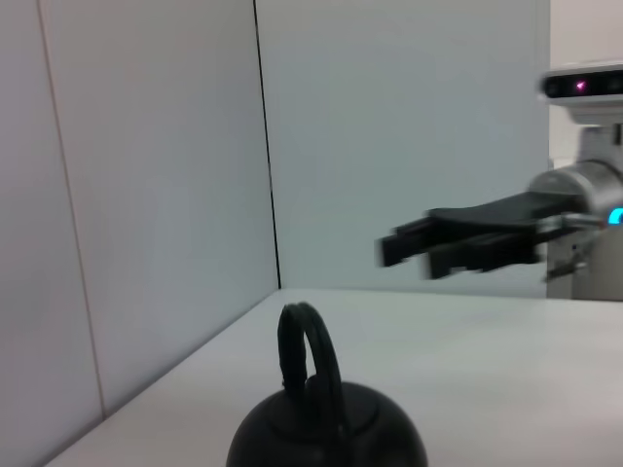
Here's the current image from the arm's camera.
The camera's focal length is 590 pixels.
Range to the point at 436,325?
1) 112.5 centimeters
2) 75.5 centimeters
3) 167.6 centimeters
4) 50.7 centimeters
2)
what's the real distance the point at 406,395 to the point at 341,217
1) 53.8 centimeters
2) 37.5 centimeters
2)
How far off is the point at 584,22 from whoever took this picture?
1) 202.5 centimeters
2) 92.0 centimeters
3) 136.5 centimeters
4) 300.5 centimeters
1)
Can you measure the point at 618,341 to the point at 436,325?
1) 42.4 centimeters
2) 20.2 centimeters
2)
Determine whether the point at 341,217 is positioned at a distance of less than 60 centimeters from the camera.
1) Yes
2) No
2)
